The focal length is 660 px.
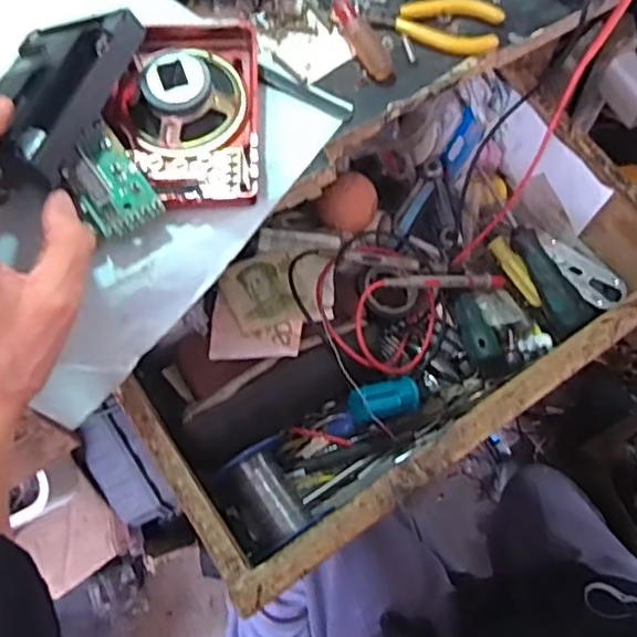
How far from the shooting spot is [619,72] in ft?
1.882

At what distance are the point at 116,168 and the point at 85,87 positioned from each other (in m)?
0.043

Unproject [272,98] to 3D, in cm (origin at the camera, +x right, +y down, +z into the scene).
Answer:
(-2.8, -13.5, 40.3)

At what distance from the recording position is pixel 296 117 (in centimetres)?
39.9

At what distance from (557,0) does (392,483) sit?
0.338 meters

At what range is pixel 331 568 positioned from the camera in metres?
0.597

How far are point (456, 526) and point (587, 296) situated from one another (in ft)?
2.087

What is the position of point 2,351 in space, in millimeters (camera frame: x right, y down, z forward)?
(-140, 14, 292)

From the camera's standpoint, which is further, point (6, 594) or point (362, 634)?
point (362, 634)

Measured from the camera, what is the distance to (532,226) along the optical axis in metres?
0.570

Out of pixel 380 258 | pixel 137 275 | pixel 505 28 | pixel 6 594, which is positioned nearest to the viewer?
pixel 6 594

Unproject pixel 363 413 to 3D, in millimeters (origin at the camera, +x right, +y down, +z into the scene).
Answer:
(32, 68, 472)

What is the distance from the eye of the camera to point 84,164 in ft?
1.128

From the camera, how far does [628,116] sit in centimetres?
58.6

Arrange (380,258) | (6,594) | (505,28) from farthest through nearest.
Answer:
(380,258), (505,28), (6,594)

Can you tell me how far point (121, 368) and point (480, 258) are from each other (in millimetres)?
329

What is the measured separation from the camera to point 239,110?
0.385m

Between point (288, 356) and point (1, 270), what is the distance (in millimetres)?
214

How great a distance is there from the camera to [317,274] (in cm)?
50.6

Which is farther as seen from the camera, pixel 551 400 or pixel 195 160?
pixel 551 400

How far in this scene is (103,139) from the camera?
1.173ft

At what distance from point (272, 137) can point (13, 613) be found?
11.07 inches

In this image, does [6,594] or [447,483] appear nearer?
[6,594]
